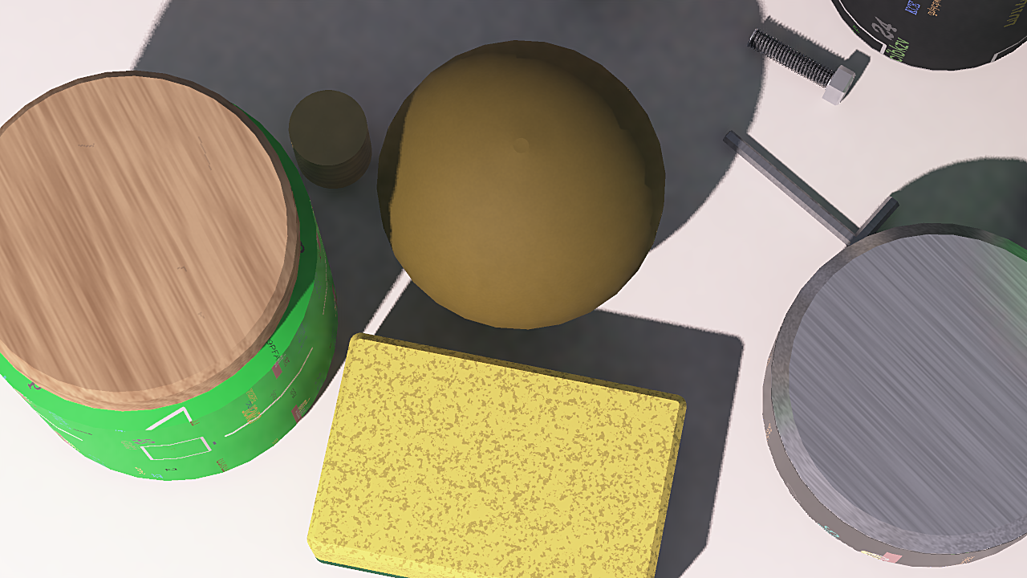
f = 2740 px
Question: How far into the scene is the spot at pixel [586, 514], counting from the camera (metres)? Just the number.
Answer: 0.686

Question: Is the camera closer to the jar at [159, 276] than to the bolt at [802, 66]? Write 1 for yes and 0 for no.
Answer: 1

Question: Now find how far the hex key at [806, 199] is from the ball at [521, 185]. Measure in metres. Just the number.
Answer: 0.104

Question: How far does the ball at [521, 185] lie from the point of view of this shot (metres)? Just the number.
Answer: 0.661

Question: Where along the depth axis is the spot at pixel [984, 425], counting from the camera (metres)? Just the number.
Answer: 0.685

